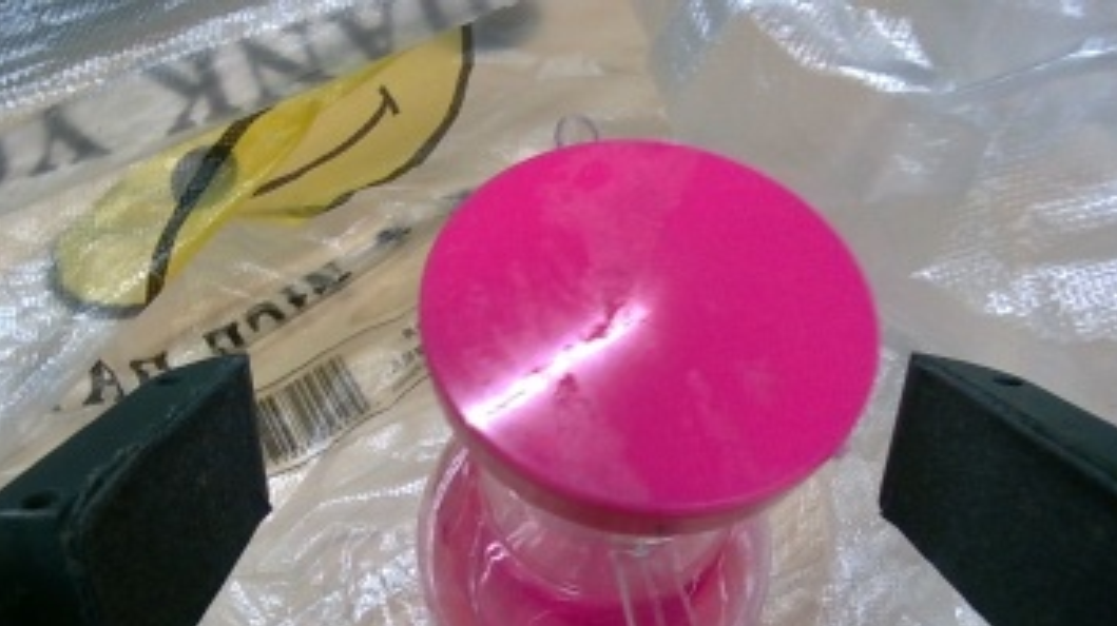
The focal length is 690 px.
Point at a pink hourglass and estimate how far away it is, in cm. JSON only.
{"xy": [653, 336], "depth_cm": 6.3}
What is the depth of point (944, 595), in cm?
15.9
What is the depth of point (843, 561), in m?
0.164
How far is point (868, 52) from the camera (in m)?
0.107
